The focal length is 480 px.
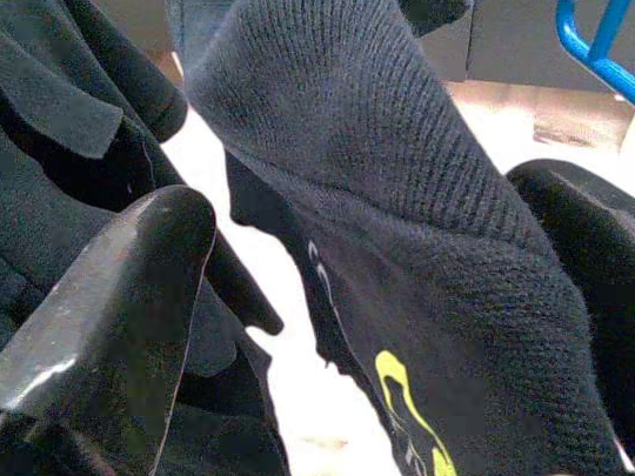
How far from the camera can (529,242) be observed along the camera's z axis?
60mm

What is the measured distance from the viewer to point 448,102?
61 millimetres

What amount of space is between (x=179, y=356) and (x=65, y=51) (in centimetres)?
26.1

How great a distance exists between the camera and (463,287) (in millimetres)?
60

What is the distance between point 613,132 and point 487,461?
1.039 m

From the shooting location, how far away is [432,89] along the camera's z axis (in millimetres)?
61

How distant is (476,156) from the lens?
0.060 m

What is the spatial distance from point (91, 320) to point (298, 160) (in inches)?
1.59

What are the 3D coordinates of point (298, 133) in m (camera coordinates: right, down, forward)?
(-0.003, -0.017, 0.078)

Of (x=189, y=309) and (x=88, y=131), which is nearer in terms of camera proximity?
(x=189, y=309)

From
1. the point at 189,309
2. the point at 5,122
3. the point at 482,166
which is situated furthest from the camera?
the point at 5,122

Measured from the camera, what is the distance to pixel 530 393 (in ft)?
0.195

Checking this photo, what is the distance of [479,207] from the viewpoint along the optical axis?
60 mm

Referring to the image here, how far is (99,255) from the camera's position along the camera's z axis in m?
0.070

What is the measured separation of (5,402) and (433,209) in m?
0.055

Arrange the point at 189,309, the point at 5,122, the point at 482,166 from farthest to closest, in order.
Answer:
the point at 5,122
the point at 189,309
the point at 482,166

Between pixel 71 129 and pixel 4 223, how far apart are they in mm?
71

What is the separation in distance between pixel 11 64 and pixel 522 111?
93.2cm

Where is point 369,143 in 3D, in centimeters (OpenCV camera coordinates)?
(0.7, -1.3, 6.6)

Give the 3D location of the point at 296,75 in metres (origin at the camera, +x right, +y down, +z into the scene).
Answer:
(-0.003, -0.024, 0.072)

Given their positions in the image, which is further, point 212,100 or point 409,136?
point 212,100

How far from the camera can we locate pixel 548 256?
0.060 metres
